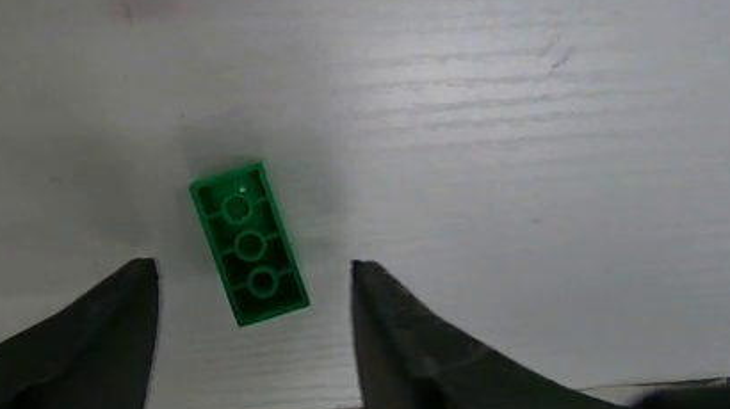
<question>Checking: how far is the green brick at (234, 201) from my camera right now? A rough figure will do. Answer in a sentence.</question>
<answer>Looking through the camera, the green brick at (234, 201) is about 6 inches away.</answer>
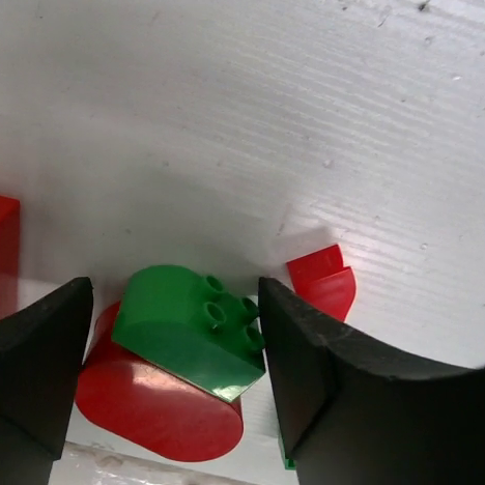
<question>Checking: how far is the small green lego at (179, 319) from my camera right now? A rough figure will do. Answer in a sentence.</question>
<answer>Looking through the camera, the small green lego at (179, 319) is about 5 inches away.</answer>
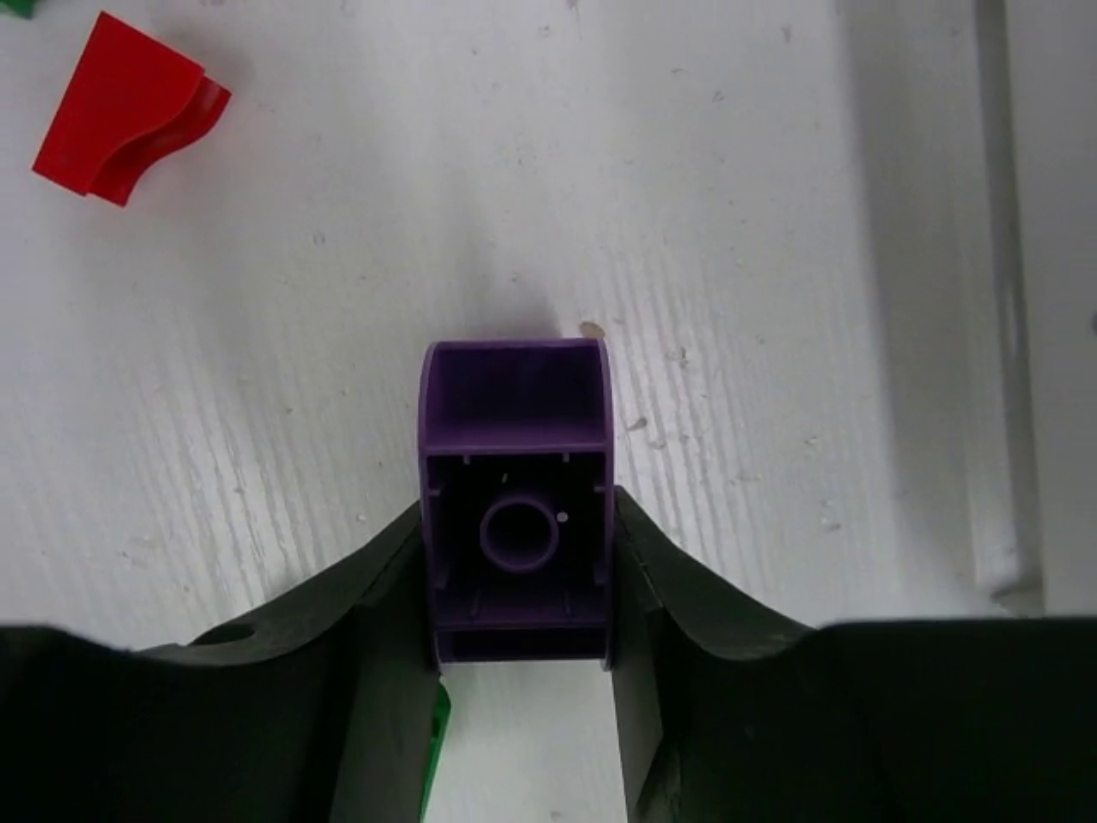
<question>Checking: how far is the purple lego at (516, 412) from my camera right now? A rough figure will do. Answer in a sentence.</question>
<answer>Looking through the camera, the purple lego at (516, 412) is about 5 inches away.</answer>
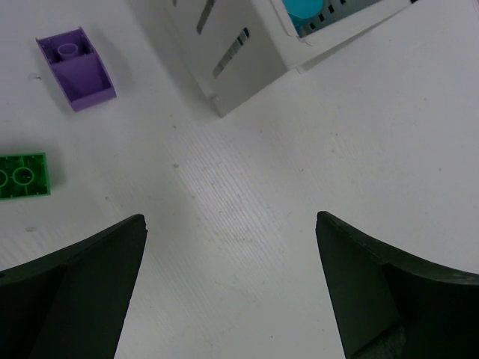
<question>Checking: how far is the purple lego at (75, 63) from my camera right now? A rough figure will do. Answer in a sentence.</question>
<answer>Looking through the camera, the purple lego at (75, 63) is about 8 inches away.</answer>
